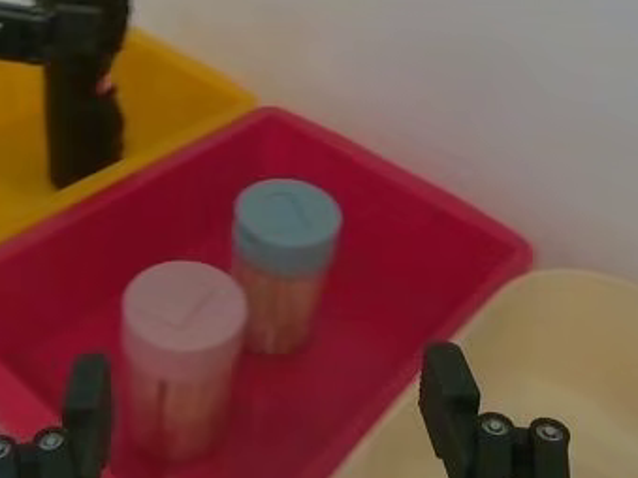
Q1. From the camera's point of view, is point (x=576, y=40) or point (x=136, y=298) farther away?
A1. Point (x=576, y=40) lies farther out.

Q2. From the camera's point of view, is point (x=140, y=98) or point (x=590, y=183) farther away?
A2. Point (x=140, y=98) lies farther out.

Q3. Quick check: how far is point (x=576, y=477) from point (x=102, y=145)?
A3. Somewhere around 0.301 meters.

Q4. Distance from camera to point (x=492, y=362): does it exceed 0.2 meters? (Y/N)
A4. Y

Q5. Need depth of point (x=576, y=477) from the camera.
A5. That's 0.365 meters.

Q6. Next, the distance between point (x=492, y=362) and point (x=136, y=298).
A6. About 0.189 meters.

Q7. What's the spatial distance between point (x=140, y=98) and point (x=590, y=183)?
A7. That's roughly 0.301 meters.

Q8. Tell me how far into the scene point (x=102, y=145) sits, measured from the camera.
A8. The camera is 0.420 meters from point (x=102, y=145).

